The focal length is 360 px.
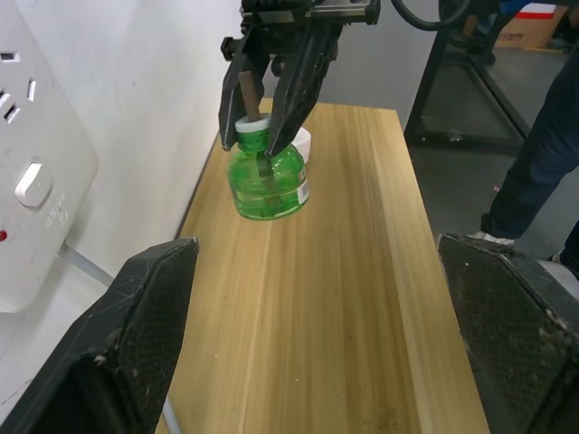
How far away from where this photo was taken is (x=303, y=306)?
345 millimetres

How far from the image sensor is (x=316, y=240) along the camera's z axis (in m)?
0.403

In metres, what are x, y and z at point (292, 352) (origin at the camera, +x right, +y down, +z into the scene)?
(0.006, 0.124, 0.314)

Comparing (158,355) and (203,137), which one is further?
(203,137)

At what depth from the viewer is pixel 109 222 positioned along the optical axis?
0.842ft

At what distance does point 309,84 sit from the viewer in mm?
181

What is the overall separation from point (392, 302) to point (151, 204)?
0.818 ft

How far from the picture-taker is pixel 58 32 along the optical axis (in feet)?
0.619

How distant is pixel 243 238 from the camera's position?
40.3 cm

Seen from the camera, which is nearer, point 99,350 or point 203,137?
point 99,350

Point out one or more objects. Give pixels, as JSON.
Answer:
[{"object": "black metal stand", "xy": [451, 81]}]

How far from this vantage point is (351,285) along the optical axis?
14.31 inches

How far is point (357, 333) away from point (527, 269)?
27.4 cm

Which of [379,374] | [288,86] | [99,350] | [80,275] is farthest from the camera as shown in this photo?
[379,374]

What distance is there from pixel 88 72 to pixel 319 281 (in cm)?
26.5

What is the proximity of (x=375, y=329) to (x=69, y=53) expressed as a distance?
1.028ft

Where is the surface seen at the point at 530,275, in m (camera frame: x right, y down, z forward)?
(0.049, 0.013, 0.070)

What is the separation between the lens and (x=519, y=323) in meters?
0.068
